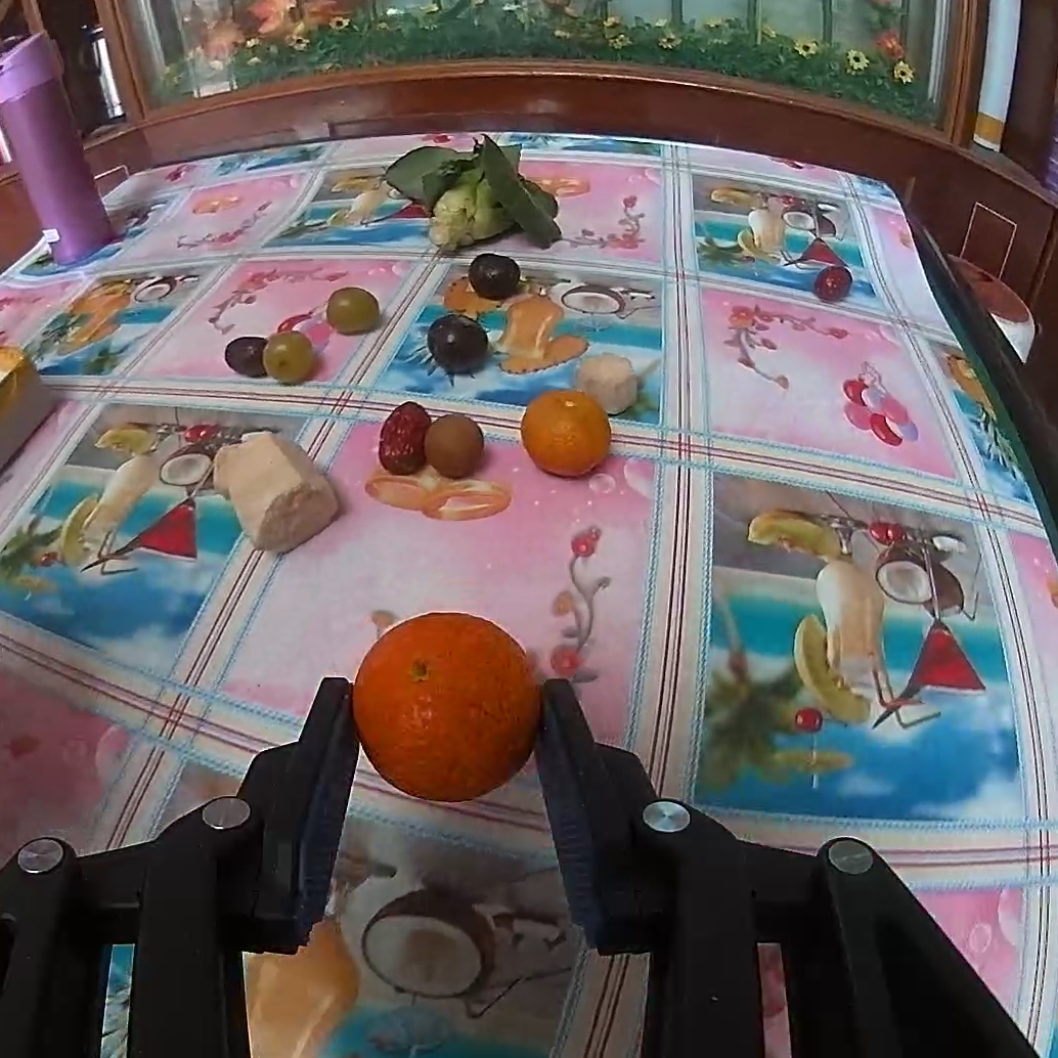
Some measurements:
Question: If the orange at (446, 692) were perfectly sharp in this shot, would any blur on the brown fruit at (452, 438) come from it being in front of the focus or behind the focus?
Answer: behind the focus

Question: To crop the brown fruit at (452, 438) out of the photo while keeping the orange at (446, 692), which edge should you trim from: bottom or top?
Answer: top

